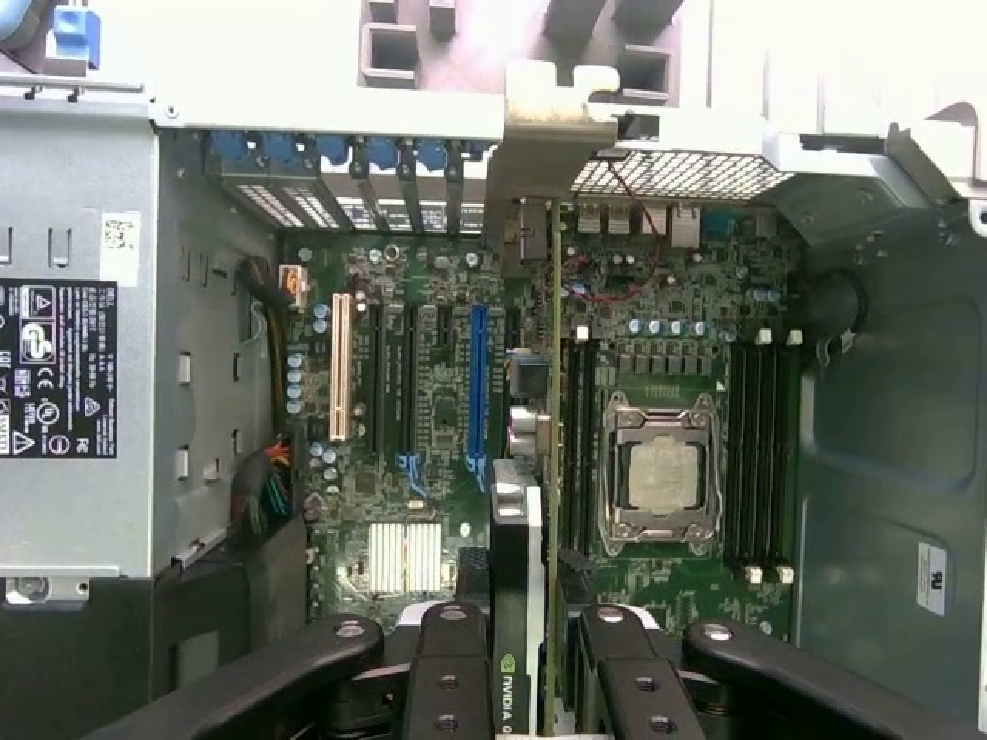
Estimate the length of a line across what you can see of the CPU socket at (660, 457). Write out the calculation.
Actual size ≈ 8.1 cm
Opposite edges: (660, 409), (660, 540)
Apparent size = 540 - 409 = 131 px
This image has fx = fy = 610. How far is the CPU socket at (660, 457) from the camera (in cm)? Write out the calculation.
Distance = focal length * actual size / apparent size = 610 * 8.1 / 131 = 37.7 cm
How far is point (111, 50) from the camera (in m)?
0.373
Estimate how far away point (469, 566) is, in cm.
13.6
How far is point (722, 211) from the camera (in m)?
0.366
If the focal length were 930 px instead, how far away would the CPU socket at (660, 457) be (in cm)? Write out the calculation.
Distance = focal length * actual size / apparent size = 930 * 8.1 / 131 = 57.5 cm
